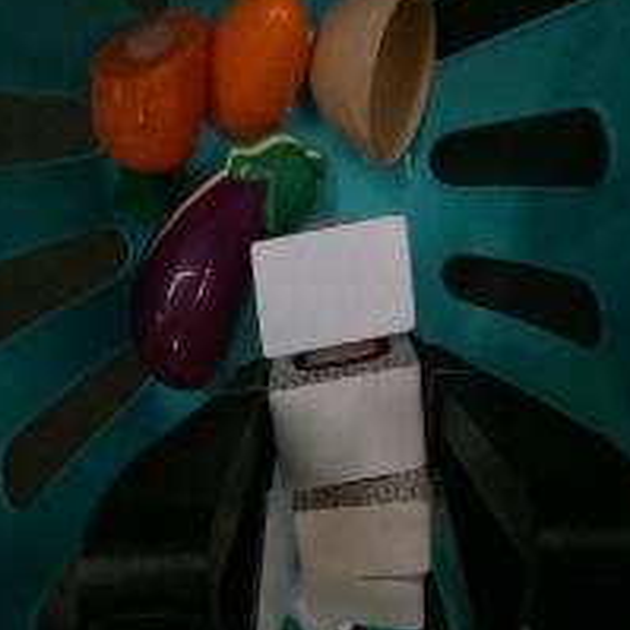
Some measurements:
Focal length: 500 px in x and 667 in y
Q: Where along the depth axis is point (387,397), counting from the camera? I need it in cm. Just the number.
A: 11.8
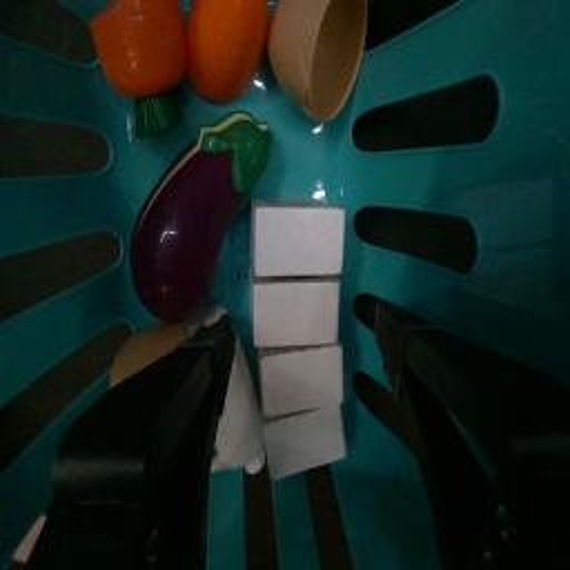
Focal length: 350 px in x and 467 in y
Q: Where along the depth axis is point (168,310), counting from the camera? I need it in cm. Just the number.
A: 14.1
